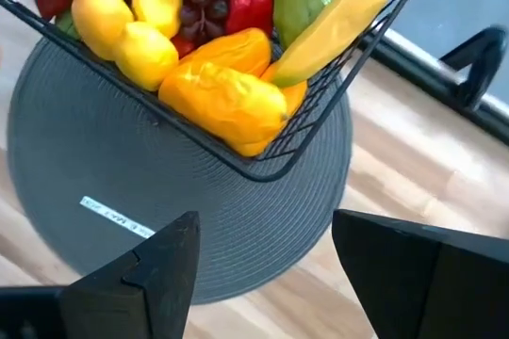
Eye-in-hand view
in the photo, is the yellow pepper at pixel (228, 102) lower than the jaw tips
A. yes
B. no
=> B.
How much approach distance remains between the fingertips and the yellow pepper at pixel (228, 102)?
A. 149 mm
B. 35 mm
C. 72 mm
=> A.
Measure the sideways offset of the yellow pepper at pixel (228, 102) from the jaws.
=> left by 19 mm
